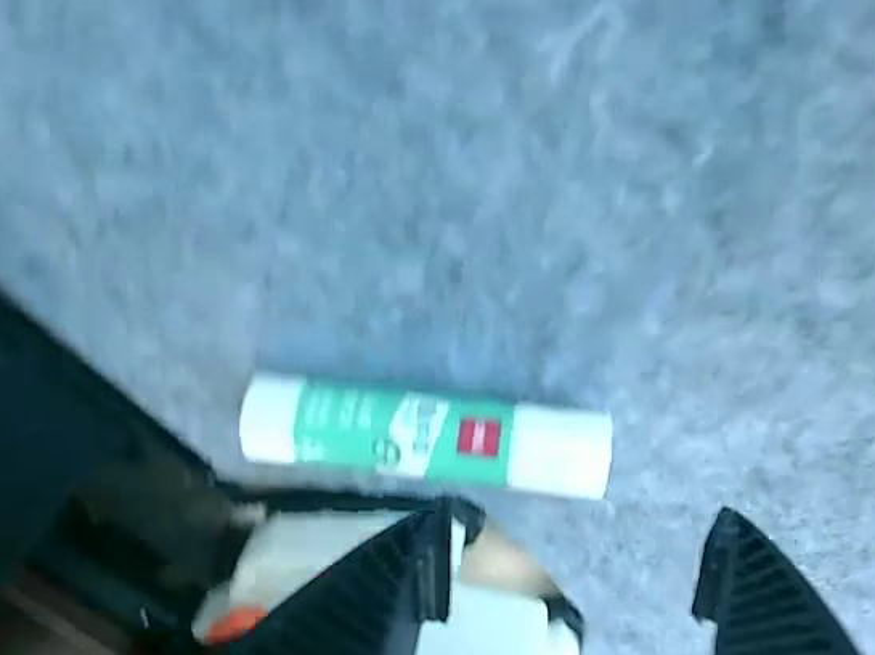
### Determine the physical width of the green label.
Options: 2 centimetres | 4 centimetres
2 centimetres

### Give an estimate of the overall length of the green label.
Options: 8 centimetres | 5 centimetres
5 centimetres

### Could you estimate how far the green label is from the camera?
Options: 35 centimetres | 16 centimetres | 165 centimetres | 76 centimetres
16 centimetres

